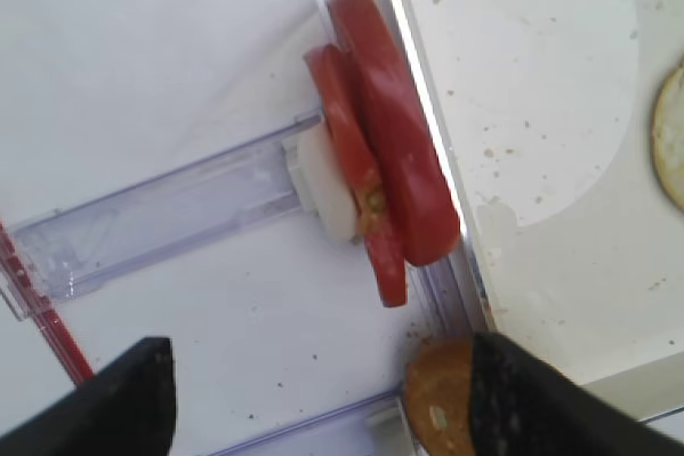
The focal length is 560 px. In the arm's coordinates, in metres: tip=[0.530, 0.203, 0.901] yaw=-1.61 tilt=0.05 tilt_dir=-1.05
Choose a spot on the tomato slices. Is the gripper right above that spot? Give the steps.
Tomato slices: at (393, 192)
Spot straight below the gripper: (307, 210)
Gap right in the picture ≈ 0.025 m
Gap up in the picture ≈ 0.024 m
Picture right, in the arm's axes = (cos(yaw), sin(yaw)) = (cos(-1.61), sin(-1.61)) = (-0.039, -0.999)
Picture up, in the arm's axes = (-sin(yaw), cos(yaw)) = (0.999, -0.039)
Move = gap right * picture right + gap up * picture up = 0.025 * (-0.039, -0.999) + 0.024 * (0.999, -0.039) = (0.023, -0.026) m
New position = tip + move = (0.530, 0.203) + (0.023, -0.026) = (0.553, 0.177) m
Distance to move = sqrt(0.023^2 + (-0.026)^2) = 0.035 m
Lined up (within 0.02 m)? 0.035 >= 0.02, so no
